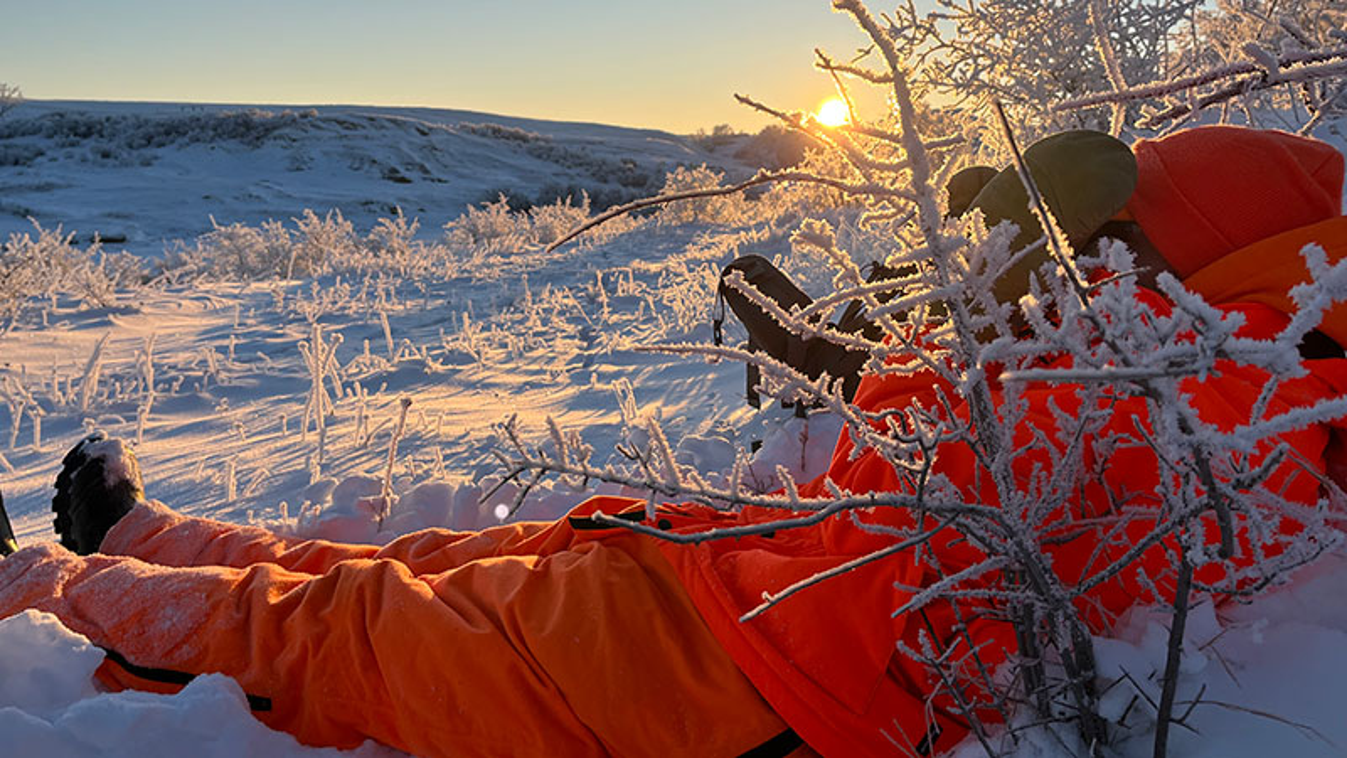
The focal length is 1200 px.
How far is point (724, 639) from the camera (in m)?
1.542
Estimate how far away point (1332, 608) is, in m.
1.370
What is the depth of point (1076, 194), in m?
1.613
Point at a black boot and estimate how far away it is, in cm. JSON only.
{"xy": [95, 491], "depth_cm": 221.9}
